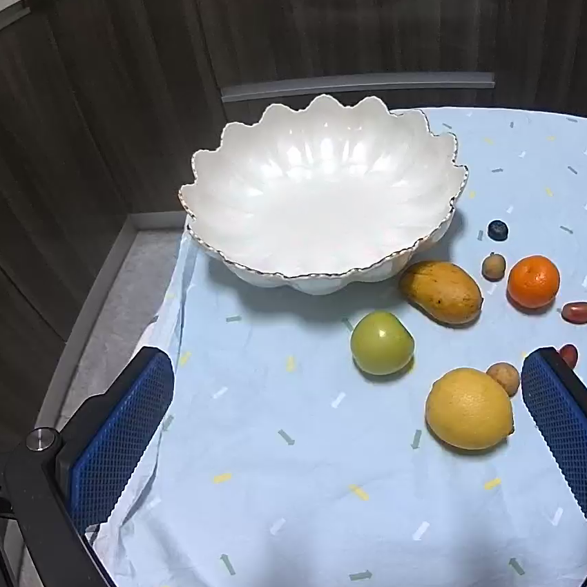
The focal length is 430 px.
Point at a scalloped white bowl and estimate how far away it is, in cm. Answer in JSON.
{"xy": [213, 191], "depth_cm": 43.8}
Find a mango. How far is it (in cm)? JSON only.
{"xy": [440, 290], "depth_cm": 34.0}
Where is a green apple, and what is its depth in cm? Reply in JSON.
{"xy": [382, 342], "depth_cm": 29.9}
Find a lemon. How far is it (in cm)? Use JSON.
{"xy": [467, 408], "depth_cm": 24.7}
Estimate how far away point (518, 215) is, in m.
0.436
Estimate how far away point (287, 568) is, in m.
0.213
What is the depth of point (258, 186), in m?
0.484
